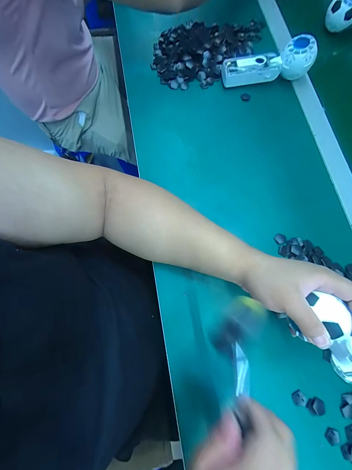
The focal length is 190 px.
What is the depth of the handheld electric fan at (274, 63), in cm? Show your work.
Endpoints: (222, 82), (317, 50)
True size ≈ 19.9 cm
Size in pixels = √((317 − 222)² + (82 − 50)²) = 100 px
Distance from the camera = focal length × true size / size in pixels = 190 × 19.9 / 100 = 37.8 cm
